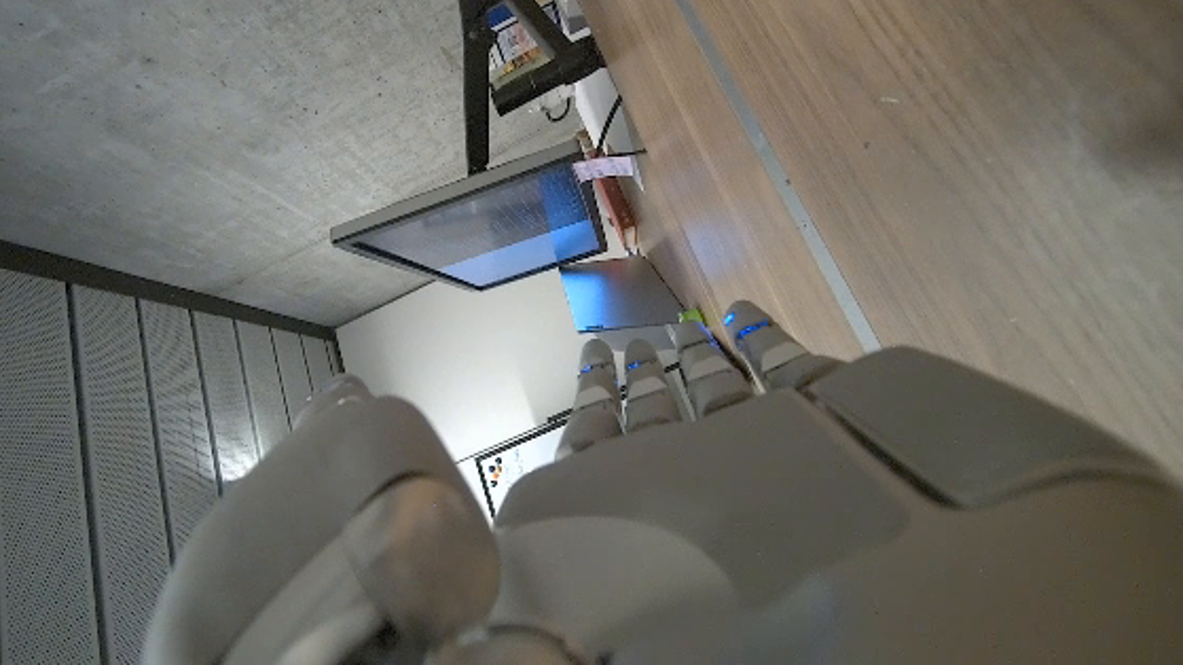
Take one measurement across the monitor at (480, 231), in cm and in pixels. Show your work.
Physical size: about 35.7 cm
Edges: (389, 262), (593, 194)
Size in pixels = sqrt((593 - 389)^2 + (262 - 194)^2) = 215 px
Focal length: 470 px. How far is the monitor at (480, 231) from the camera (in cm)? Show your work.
Depth = focal length * physical size / size in pixels = 470 * 35.7 / 215 = 78.0 cm
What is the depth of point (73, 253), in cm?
146.6
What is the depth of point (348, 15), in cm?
111.9
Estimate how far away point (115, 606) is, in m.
1.243
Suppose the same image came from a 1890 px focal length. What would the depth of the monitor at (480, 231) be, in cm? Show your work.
Depth = focal length * physical size / size in pixels = 1890 * 35.7 / 215 = 313.8 cm
